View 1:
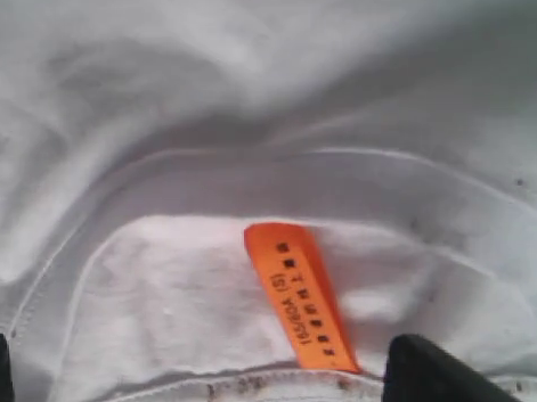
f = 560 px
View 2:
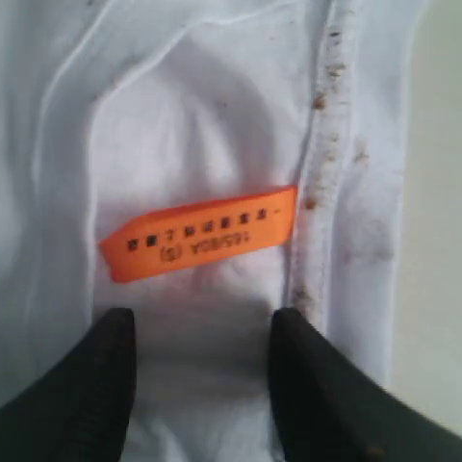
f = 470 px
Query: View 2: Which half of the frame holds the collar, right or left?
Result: right
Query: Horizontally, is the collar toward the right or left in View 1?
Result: left
